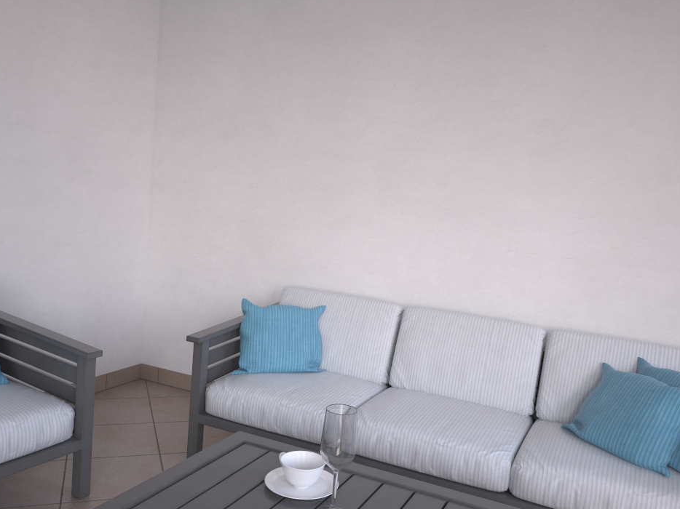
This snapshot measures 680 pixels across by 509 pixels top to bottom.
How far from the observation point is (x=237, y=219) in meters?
3.69

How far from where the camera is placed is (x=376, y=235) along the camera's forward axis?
10.9 ft

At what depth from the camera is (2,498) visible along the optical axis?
8.12ft

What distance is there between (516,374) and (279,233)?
1.50m

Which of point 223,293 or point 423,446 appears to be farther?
point 223,293

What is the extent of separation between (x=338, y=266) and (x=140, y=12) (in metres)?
1.86

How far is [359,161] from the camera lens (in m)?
3.35

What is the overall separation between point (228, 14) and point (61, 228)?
4.91ft

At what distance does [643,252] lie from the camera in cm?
281

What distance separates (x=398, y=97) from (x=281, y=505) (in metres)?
2.18

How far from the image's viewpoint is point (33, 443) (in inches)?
90.8

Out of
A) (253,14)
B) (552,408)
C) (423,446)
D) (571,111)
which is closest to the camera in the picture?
(423,446)

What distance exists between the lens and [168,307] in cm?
394

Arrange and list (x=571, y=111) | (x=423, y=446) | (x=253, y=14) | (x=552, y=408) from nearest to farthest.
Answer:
(x=423, y=446), (x=552, y=408), (x=571, y=111), (x=253, y=14)

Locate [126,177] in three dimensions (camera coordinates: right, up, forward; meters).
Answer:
(-1.24, 0.45, 3.75)

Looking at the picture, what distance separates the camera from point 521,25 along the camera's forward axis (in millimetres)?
2974

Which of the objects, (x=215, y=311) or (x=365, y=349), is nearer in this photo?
(x=365, y=349)

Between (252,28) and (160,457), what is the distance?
7.53 ft

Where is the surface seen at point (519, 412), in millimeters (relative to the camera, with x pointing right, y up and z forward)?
(769, -679, 2763)

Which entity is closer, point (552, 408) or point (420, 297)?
point (552, 408)

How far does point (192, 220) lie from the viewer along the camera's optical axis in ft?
12.5

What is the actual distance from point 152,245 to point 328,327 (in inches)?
55.5

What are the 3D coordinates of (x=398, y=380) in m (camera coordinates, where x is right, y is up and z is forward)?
(0.27, -0.59, 2.99)
